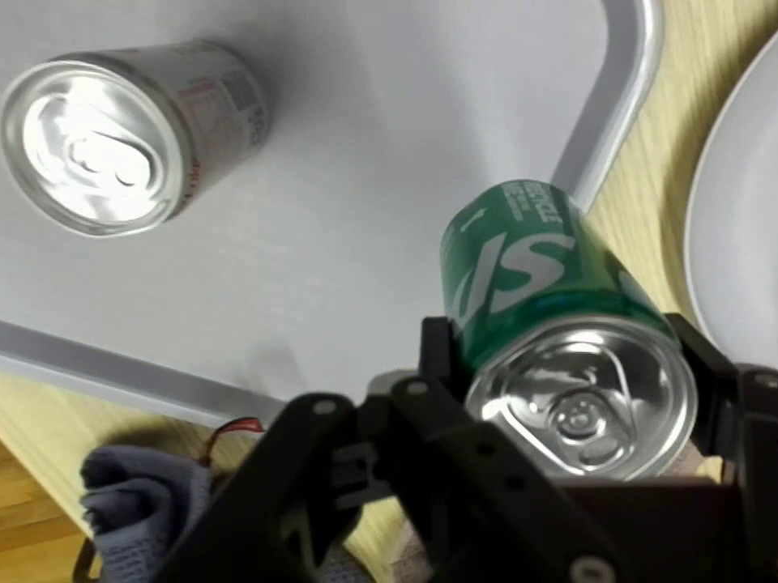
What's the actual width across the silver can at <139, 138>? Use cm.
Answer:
5.7
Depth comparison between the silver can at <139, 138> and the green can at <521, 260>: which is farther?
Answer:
silver can
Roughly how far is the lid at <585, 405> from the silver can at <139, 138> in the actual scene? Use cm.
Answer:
15.0
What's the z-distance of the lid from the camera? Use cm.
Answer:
13.8
